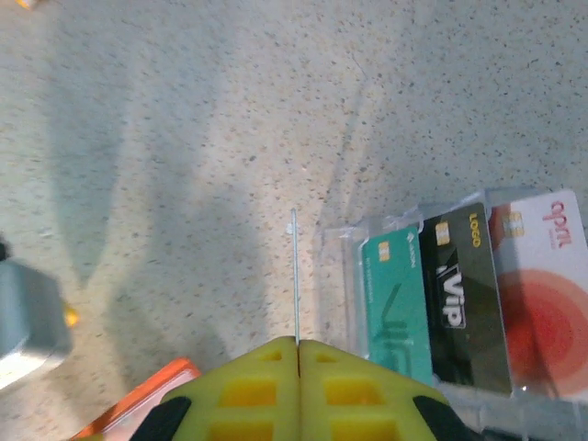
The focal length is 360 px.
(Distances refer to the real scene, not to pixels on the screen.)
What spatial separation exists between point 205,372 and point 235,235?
0.317 feet

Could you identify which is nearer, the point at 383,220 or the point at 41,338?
the point at 41,338

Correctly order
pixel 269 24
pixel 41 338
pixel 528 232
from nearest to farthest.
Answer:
1. pixel 41 338
2. pixel 528 232
3. pixel 269 24

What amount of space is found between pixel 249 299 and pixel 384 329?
9.7cm

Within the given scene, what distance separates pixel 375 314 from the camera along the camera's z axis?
0.21 metres

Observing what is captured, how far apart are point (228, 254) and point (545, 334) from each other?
0.19 m

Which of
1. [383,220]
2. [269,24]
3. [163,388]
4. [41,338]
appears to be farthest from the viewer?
[269,24]

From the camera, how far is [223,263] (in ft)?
0.86

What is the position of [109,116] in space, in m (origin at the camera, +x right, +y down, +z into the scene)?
(-0.152, -0.089, 0.293)

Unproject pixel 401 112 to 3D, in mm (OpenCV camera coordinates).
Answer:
(84, -89, 285)

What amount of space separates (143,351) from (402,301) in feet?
0.58

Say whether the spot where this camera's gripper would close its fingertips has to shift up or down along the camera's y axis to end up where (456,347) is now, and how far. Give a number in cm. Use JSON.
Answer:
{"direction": "down", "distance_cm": 2.5}

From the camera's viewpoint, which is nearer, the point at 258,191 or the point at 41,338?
the point at 41,338

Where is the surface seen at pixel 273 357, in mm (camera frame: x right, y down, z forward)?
(-5, 30, 80)

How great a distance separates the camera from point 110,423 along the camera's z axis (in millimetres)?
213

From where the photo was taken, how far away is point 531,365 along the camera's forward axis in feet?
0.51

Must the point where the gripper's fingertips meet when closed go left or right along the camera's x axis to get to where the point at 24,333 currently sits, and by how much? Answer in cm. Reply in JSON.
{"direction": "left", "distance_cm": 9.6}

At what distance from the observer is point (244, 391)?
0.237 feet

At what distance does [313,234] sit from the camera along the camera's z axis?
0.26m

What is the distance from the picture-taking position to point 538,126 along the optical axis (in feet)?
0.91

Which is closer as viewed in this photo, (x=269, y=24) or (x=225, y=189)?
(x=225, y=189)

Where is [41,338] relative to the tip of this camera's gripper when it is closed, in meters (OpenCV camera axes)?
(-0.094, 0.007, 0.037)

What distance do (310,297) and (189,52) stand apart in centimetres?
22.8

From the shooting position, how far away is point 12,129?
293 millimetres

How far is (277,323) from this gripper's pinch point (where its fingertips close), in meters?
0.16

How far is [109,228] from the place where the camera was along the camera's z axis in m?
0.27

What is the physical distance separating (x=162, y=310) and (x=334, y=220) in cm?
14.0
